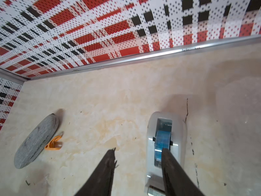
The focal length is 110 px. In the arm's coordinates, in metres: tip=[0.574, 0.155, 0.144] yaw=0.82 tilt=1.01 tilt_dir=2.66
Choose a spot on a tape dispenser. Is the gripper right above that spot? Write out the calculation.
Tape dispenser: at (179, 135)
Spot straight below the gripper: (156, 159)
Error right in the picture ≈ 0.034 m
Error up in the picture ≈ 0.028 m
Picture right, in the arm's axes = (cos(yaw), sin(yaw)) = (cos(0.82), sin(0.82)) = (0.682, 0.731)
Picture up, in the arm's axes = (-sin(yaw), cos(yaw)) = (-0.731, 0.682)
Move = error right · picture right + error up · picture up = 0.034 · (0.682, 0.731) + 0.028 · (-0.731, 0.682) = (0.003, 0.044) m
New position = tip + move = (0.574, 0.155) + (0.003, 0.044) = (0.577, 0.199) m
Length of the move = √(0.003² + 0.044²) = 0.044 m
Lined up (within 0.02 m)? 0.044 ≥ 0.02, so no
